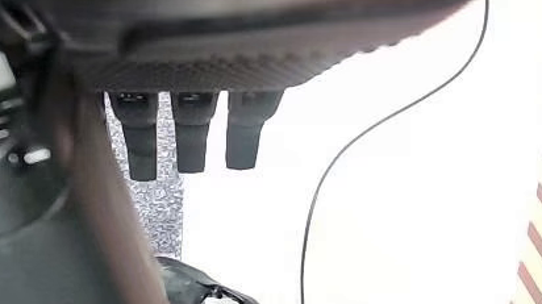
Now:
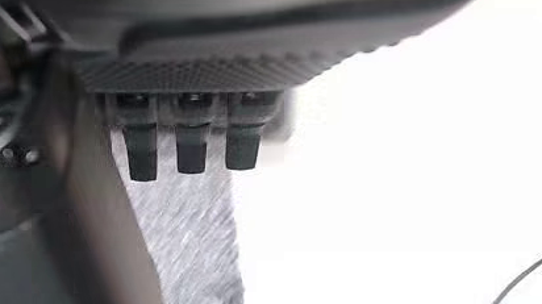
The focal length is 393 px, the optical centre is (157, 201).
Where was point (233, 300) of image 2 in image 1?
hidden
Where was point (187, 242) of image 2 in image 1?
hidden
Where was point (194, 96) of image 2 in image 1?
on the gripper
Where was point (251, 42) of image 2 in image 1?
on the gripper
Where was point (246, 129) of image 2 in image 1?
on the gripper
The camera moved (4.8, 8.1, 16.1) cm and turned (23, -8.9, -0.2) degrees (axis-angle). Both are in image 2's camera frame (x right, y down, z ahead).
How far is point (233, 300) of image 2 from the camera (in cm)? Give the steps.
In image 1: hidden, so can't triangulate
Depth ≈ 43.6 cm
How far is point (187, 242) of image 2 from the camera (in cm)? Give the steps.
In image 1: hidden, so can't triangulate
Depth ≈ 48.0 cm
